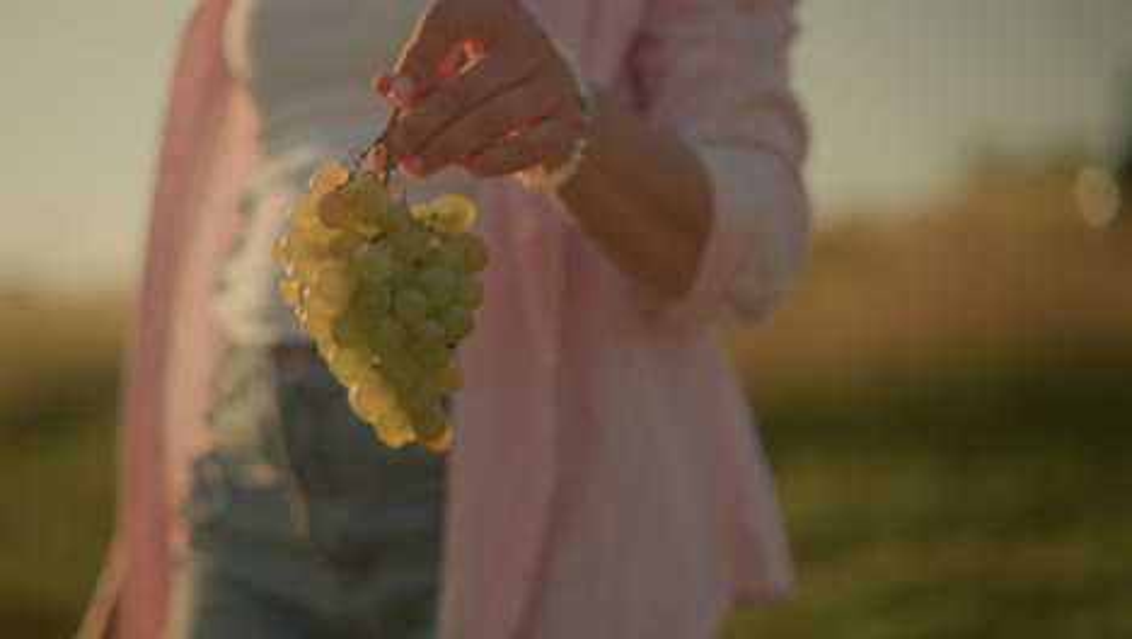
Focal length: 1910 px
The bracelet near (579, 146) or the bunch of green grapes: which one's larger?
the bunch of green grapes
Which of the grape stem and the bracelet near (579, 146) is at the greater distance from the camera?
the bracelet
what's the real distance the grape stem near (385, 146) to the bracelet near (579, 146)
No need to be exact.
approximately 16 cm
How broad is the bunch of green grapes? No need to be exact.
approximately 9 cm
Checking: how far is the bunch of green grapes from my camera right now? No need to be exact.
approximately 86 cm
